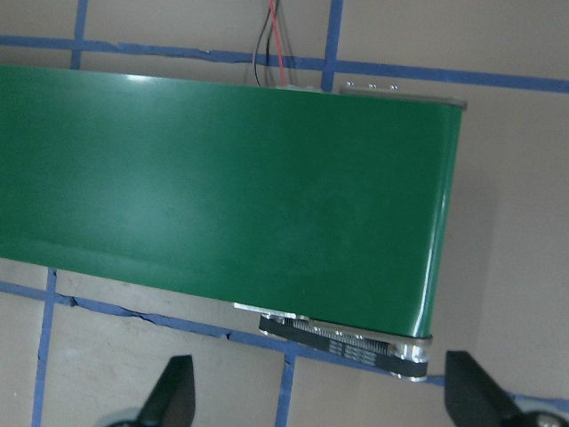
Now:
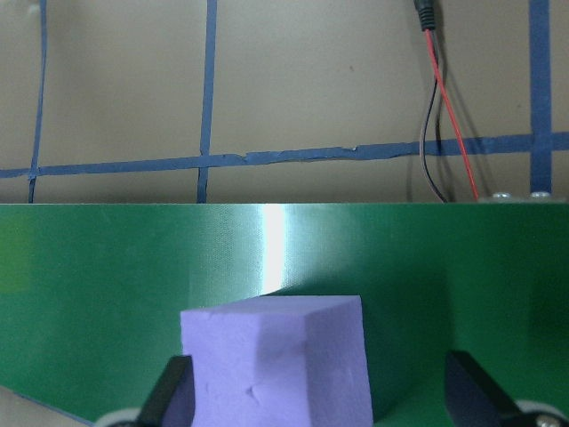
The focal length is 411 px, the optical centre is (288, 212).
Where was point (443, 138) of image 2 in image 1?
[270, 53]
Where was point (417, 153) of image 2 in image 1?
[251, 61]
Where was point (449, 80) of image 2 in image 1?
[279, 10]
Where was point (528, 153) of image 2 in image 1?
[321, 71]
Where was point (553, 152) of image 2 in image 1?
[335, 73]
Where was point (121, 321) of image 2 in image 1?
out of view
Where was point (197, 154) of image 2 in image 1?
[72, 37]
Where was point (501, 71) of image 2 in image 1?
[313, 11]
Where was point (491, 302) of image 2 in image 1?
[273, 149]
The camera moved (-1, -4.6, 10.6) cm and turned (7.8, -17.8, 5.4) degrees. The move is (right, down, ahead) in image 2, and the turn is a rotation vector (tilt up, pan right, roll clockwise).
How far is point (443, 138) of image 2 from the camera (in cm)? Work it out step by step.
In image 1: (270, 53)
Lens distortion: small
Without the rotation = (270, 53) rotated by (-7.8, 17.8, -5.4) degrees = (386, 107)
Disparity in x = 386 − 443 = -57 px
Pixels from centre = 386 − 288 = 98 px
Depth = (focal length × move right − pixels from centre × move ahead) / disparity = (411 × (-1) − 98 × 10.6) / (-57) = (-411 − 1038.8) / (-57) = -1449.8 / (-57) = 25.4 cm
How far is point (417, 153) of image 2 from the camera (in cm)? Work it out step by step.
In image 1: (251, 61)
Lens distortion: small
Without the rotation = (251, 61) rotated by (-7.8, 17.8, -5.4) degrees = (368, 118)
Disparity in x = 368 − 417 = -49 px
Pixels from centre = 368 − 288 = 80 px
Depth = (focal length × move right − pixels from centre × move ahead) / disparity = (411 × (-1) − 80 × 10.6) / (-49) = (-411 − 848) / (-49) = -1259 / (-49) = 25.7 cm
